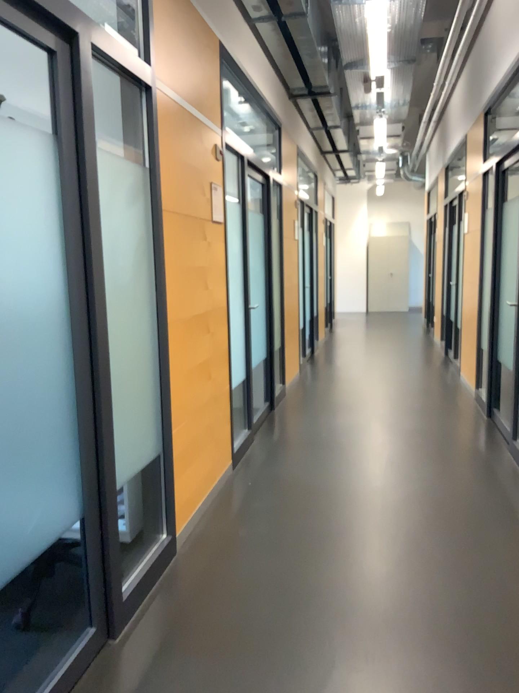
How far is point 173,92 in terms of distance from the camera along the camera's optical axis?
270cm

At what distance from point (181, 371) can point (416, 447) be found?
2078 millimetres

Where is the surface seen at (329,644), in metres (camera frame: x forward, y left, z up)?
(2.05, -0.24, -1.06)

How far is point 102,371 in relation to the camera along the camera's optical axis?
1991mm

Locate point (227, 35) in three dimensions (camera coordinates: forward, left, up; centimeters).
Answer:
(350, 20, 186)

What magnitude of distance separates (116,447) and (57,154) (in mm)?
1116

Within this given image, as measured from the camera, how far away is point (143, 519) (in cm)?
284

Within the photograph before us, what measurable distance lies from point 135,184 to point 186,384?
0.99m

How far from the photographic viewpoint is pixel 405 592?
2352 millimetres

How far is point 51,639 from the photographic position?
211 cm

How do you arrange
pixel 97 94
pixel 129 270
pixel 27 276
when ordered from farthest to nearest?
pixel 129 270 → pixel 97 94 → pixel 27 276

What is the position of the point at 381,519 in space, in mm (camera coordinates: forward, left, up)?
(3006, -623, -904)

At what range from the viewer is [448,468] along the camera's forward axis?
146 inches

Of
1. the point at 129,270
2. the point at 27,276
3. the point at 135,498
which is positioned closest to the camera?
the point at 27,276

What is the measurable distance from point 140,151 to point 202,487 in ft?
5.88

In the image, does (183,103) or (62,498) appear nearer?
(62,498)

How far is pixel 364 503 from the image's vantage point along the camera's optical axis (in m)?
3.21

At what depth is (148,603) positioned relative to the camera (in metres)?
2.32

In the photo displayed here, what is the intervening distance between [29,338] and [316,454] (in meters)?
2.70

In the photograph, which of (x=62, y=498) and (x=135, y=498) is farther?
(x=135, y=498)

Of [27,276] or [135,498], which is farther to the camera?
[135,498]

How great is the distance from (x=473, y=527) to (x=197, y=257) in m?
1.95

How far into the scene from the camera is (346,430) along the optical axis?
457 centimetres
